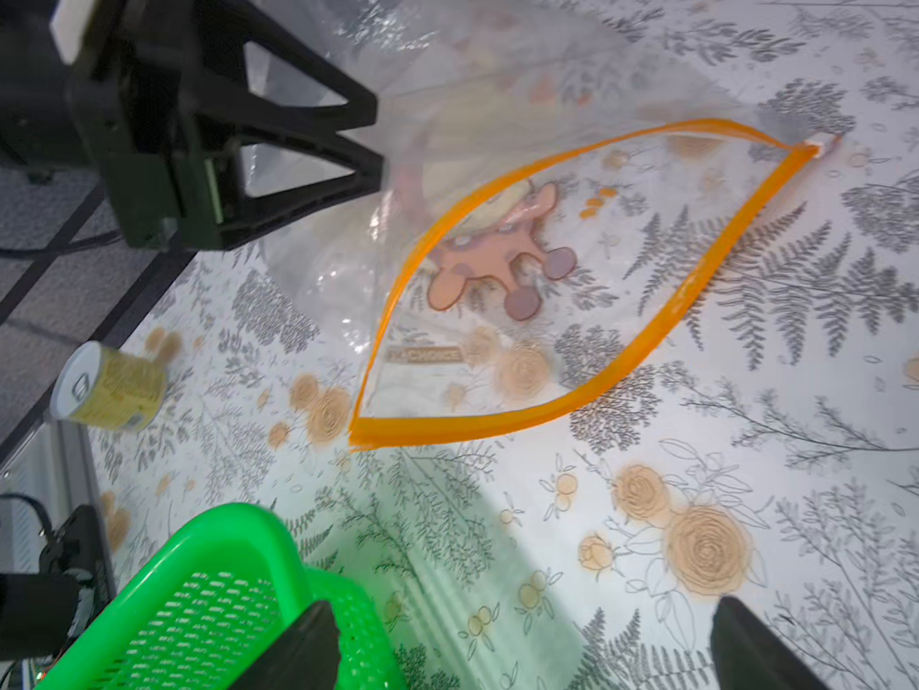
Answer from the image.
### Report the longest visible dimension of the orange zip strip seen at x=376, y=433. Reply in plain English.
I'd put the orange zip strip seen at x=376, y=433 at 29.9 cm.

